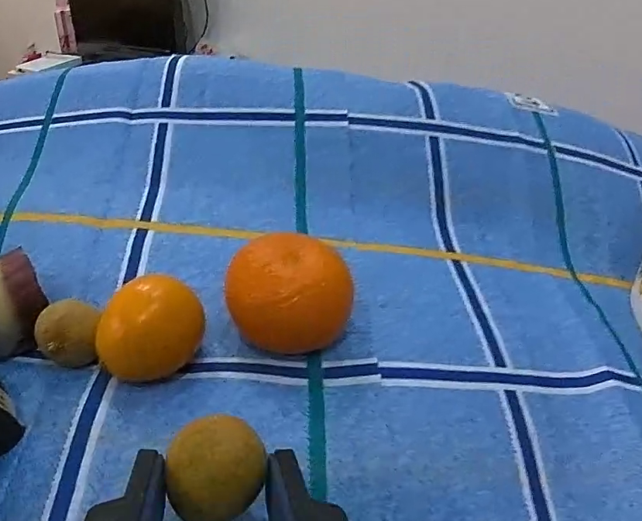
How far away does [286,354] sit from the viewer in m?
0.173

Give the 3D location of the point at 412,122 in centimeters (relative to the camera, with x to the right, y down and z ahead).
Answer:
(5.4, -7.8, 26.0)

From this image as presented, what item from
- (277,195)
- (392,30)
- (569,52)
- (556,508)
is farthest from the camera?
(392,30)

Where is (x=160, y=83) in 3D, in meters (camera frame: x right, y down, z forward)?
(-0.091, -0.111, 0.265)

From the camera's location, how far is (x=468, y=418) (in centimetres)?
15.6

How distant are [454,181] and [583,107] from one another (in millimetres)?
959

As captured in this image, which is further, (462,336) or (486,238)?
(486,238)

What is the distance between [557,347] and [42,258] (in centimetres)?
23.8

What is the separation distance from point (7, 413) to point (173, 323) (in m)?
0.066

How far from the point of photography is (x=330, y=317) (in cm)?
16.4

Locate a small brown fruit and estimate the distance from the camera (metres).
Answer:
(216, 467), 0.099 metres

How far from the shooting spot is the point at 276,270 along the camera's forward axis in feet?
0.536

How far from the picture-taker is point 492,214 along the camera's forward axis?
0.829 ft

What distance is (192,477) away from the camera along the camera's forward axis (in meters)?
0.098

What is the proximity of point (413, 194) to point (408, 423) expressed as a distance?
13.6cm

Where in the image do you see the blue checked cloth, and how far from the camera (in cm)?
(439,429), 15.1 cm

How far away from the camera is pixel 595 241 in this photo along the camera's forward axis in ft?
0.829

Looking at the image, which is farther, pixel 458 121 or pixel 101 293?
pixel 458 121

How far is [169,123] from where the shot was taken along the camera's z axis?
25.5 centimetres
